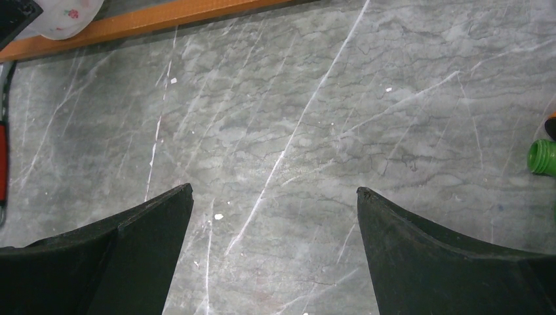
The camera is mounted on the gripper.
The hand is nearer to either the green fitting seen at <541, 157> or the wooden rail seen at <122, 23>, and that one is the green fitting.
